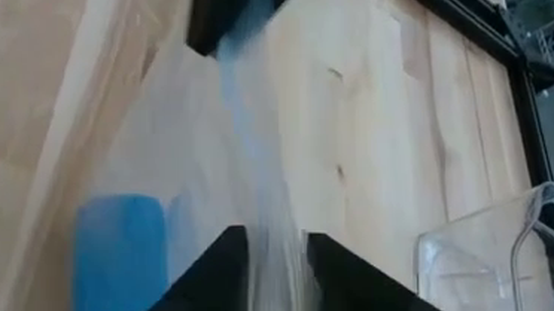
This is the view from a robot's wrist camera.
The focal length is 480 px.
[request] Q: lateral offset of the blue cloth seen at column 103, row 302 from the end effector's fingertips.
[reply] 2.8 in left to line up with the blue cloth seen at column 103, row 302.
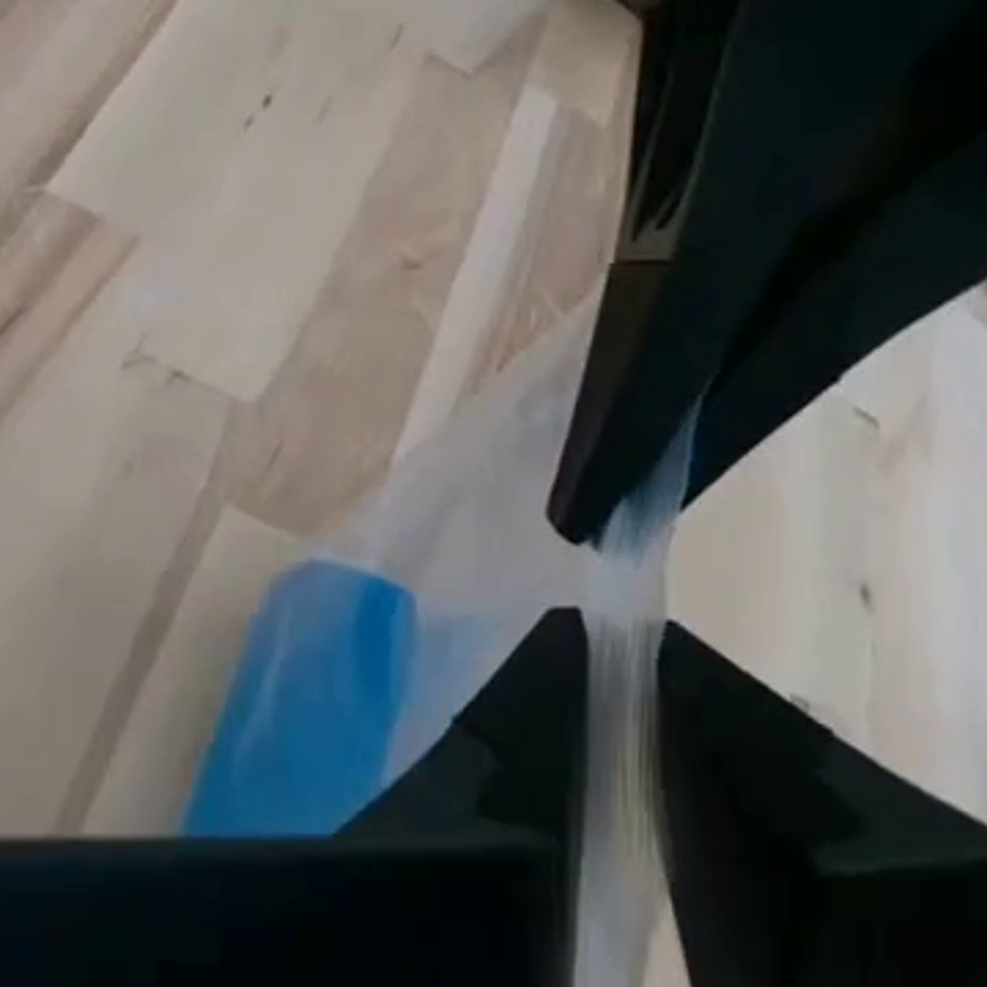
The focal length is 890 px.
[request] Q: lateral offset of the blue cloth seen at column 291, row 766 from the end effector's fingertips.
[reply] 2.9 in left to line up with the blue cloth seen at column 291, row 766.
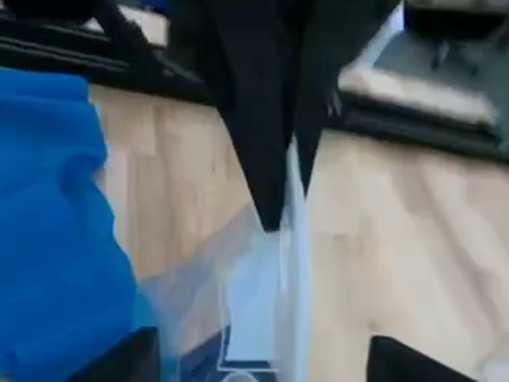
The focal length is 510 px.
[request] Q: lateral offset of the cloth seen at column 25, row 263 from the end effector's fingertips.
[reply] 5.5 in left to line up with the cloth seen at column 25, row 263.
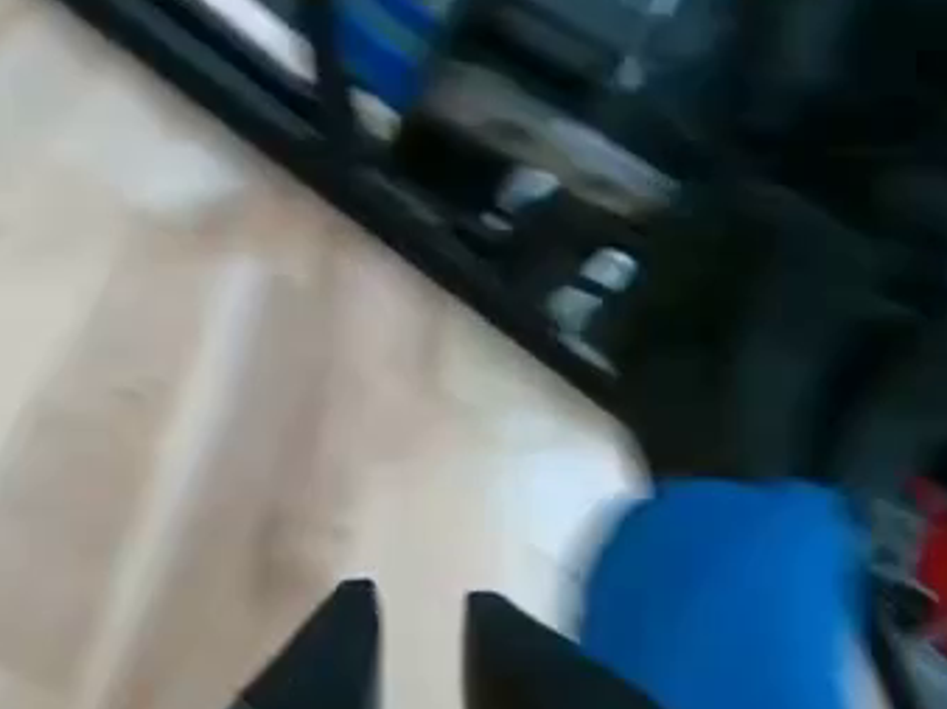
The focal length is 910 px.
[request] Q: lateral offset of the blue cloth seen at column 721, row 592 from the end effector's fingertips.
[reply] 1.7 in right to line up with the blue cloth seen at column 721, row 592.
